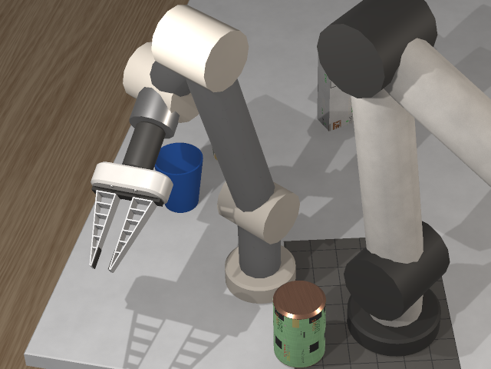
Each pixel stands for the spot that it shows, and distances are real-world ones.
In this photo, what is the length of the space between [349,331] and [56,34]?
2.282m

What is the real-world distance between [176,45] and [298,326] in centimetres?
45.0

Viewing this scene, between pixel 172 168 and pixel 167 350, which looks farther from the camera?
pixel 172 168

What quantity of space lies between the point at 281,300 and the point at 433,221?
38.4 cm

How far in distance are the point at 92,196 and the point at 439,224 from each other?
4.964 ft

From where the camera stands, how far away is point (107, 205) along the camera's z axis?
66.71 inches

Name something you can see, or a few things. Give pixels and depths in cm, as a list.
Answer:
- cup [182, 174]: 204.8 cm

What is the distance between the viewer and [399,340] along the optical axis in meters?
1.854

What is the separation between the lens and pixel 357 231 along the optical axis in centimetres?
207.4

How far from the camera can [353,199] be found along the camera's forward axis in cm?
213.0

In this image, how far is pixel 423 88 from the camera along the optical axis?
1588 mm

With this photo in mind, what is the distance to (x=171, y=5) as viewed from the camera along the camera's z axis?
13.363 ft

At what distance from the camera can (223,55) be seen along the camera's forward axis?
1.587 m

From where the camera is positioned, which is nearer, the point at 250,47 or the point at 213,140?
the point at 213,140

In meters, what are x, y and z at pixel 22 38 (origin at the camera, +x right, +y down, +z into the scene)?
(-0.676, -0.441, 3.961)

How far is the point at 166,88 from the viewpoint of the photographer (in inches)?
66.84

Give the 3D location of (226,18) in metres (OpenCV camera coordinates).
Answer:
(-0.036, -0.322, 2.528)
